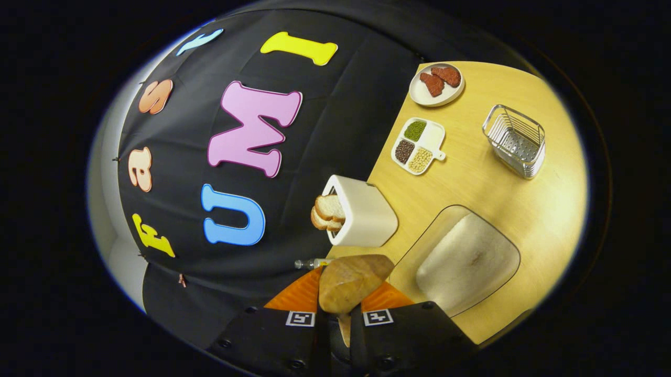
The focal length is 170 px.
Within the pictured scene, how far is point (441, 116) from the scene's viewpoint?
1.060 ft

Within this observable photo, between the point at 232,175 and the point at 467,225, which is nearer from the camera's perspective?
the point at 467,225

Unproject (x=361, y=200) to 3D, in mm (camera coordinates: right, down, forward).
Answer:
(60, 19, 395)

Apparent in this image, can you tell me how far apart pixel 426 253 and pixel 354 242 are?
17.6cm

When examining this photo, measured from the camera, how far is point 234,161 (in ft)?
1.639

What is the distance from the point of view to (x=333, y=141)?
0.585 metres

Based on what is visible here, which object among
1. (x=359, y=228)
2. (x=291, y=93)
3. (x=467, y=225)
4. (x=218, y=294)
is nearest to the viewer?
(x=467, y=225)

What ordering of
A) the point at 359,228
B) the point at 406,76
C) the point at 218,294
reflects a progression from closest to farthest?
the point at 359,228
the point at 406,76
the point at 218,294

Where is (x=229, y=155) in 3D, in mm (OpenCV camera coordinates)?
(-371, -147, 485)

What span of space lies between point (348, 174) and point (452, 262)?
51.1 centimetres

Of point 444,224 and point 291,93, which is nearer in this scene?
point 444,224

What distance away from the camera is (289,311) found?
61mm

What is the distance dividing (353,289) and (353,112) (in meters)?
0.625

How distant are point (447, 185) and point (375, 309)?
1.090 ft

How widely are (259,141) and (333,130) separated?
26.6cm

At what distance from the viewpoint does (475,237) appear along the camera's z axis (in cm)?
20.8

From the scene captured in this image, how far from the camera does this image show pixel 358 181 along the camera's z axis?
0.479 meters

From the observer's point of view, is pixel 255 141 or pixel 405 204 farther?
pixel 255 141

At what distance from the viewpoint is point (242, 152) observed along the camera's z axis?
1.637 feet

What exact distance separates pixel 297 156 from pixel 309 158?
1.71 inches

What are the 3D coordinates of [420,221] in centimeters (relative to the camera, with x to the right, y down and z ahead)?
(19.7, 7.6, 35.2)

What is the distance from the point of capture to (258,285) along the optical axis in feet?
2.362

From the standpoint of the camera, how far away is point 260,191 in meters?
0.580
